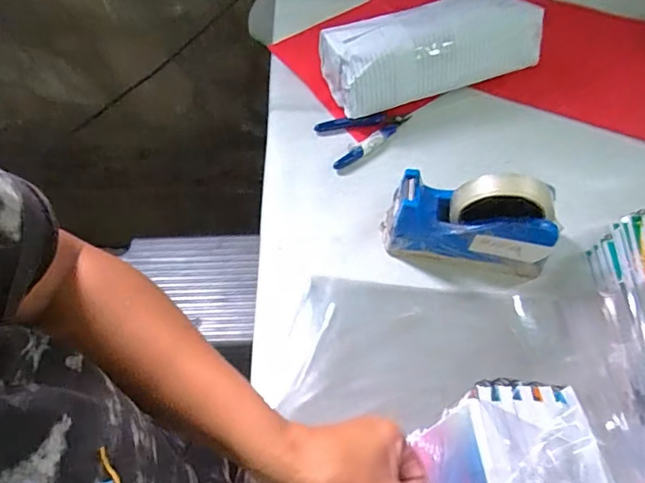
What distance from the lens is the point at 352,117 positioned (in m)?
0.592

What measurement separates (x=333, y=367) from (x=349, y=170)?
0.771 ft

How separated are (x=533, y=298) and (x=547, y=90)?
298 mm

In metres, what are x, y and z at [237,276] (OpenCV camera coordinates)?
(-0.171, 0.070, 0.972)

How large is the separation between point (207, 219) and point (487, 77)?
2.922ft

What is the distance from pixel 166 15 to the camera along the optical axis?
0.917m

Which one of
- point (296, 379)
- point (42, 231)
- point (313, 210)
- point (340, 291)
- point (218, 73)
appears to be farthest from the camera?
point (218, 73)

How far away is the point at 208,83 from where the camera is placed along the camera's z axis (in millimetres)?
1098

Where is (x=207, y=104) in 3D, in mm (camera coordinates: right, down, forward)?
(-275, -328, 1154)

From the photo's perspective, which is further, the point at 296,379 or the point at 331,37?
the point at 331,37

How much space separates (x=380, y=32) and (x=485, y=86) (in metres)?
0.160

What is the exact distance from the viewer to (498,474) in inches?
9.41

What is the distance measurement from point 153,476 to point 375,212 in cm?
37.0

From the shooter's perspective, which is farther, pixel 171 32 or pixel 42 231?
pixel 171 32

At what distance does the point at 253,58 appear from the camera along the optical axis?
1016mm

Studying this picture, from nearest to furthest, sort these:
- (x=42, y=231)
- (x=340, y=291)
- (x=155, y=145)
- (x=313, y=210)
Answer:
(x=42, y=231) < (x=340, y=291) < (x=313, y=210) < (x=155, y=145)

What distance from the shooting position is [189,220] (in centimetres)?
131.9

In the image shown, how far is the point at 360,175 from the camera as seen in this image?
57.4cm

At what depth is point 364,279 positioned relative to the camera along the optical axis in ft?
1.673

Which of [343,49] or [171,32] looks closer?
[343,49]

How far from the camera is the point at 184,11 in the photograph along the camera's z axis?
903 mm

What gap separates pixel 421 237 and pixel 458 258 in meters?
0.052

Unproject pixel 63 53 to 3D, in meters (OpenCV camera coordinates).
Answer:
(-0.557, -0.404, 1.034)
